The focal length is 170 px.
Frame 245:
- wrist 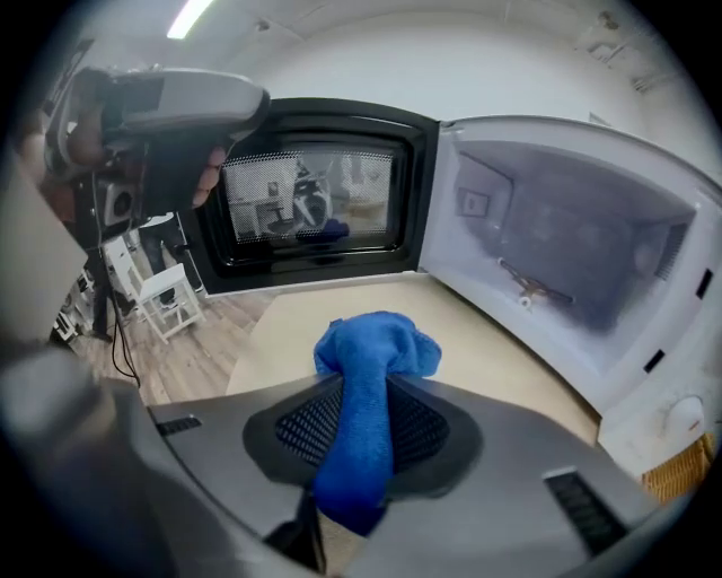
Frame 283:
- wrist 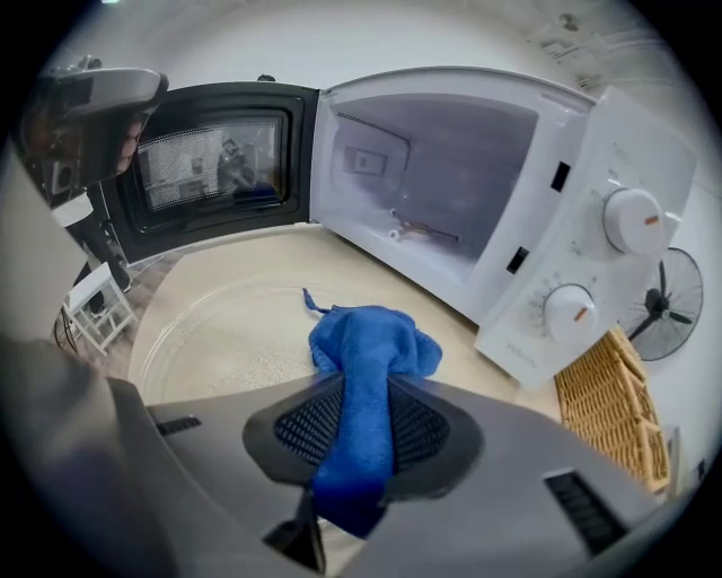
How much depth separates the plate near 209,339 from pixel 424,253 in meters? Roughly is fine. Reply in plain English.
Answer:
From the camera, pixel 424,253 is more distant than the plate near 209,339 by 0.11 m.
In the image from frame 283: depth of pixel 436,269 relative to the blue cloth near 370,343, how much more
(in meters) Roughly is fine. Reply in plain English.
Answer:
The additional distance from the camera to pixel 436,269, beyond the blue cloth near 370,343, is 0.08 m.
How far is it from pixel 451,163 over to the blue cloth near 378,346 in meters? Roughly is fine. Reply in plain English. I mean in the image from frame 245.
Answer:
Pixel 451,163 and the blue cloth near 378,346 are 0.26 m apart.
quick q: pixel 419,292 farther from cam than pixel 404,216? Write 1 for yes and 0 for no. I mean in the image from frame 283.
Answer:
0
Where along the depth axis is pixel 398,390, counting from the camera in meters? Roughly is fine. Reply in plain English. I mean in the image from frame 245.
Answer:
The distance from the camera to pixel 398,390 is 0.09 m.
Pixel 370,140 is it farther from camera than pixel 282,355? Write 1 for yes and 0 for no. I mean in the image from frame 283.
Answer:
1
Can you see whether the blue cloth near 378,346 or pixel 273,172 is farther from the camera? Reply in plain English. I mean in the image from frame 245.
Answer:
Measured from the camera, the farther of the blue cloth near 378,346 and pixel 273,172 is pixel 273,172.
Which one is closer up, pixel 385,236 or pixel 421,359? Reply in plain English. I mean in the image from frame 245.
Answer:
Between pixel 385,236 and pixel 421,359, the lens is nearest to pixel 421,359.
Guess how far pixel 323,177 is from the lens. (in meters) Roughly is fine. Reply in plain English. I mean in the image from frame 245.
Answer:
By my estimate, pixel 323,177 is 0.19 m from the camera.
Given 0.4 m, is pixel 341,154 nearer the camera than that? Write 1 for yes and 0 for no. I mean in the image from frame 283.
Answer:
1
